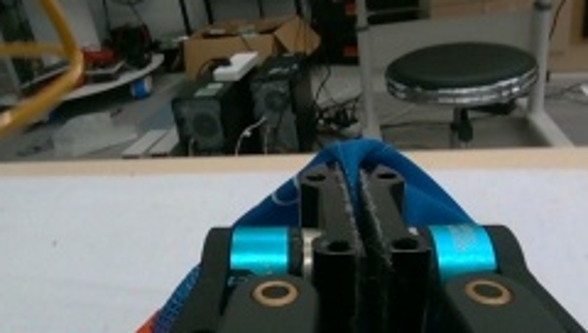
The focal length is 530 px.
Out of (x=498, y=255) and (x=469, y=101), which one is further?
(x=469, y=101)

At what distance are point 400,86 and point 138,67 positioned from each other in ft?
7.435

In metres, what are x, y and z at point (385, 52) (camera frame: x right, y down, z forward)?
(0.326, -0.404, 1.906)

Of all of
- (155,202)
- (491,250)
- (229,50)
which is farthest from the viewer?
(229,50)

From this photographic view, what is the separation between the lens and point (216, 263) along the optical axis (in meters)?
0.083

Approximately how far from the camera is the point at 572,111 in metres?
2.065

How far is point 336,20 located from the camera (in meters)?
2.889

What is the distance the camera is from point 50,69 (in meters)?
2.940

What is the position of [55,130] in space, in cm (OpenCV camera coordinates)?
(-121.3, -18.0, 270.0)

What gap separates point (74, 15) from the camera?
3.014 meters

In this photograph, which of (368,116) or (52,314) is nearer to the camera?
(52,314)

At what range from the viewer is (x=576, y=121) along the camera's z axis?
6.490 feet

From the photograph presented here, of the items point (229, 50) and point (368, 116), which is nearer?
point (368, 116)

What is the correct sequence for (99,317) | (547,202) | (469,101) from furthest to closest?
1. (469,101)
2. (547,202)
3. (99,317)

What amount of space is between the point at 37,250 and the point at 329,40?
268.3 cm

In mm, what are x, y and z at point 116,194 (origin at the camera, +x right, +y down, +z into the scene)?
(-162, 26, 483)

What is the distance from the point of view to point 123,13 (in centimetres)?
352.7

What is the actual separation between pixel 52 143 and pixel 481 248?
8.959 ft

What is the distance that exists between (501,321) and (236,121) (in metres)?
1.688

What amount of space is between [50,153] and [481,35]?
1897 mm

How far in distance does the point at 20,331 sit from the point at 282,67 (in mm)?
1621

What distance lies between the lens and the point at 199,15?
11.234 feet

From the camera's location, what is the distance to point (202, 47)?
2715 millimetres
